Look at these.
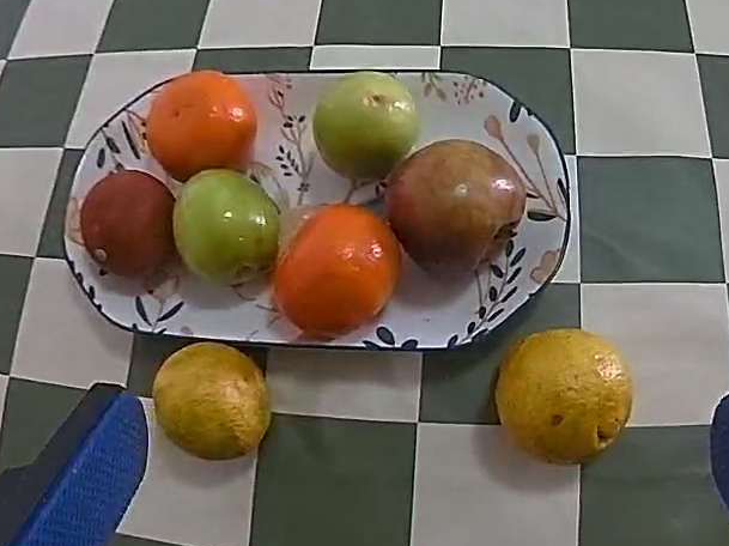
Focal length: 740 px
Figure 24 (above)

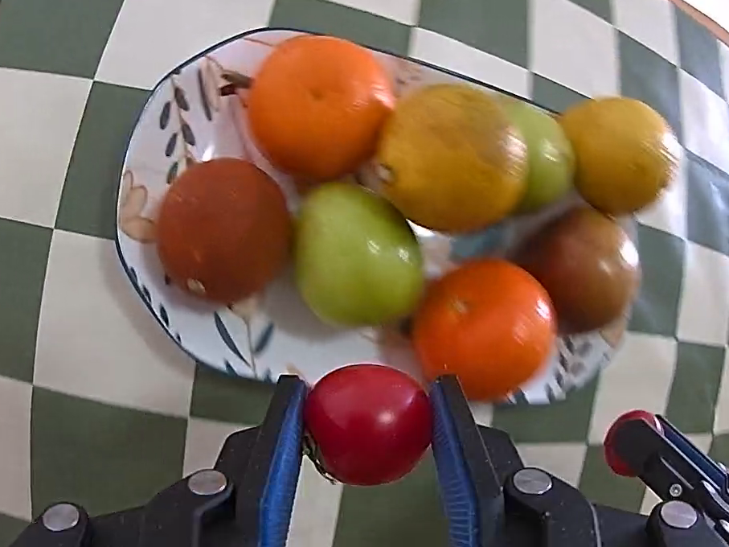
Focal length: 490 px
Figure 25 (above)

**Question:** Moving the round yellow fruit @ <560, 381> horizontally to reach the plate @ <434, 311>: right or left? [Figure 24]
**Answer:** left

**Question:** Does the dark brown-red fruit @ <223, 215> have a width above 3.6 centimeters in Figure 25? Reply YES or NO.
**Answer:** YES

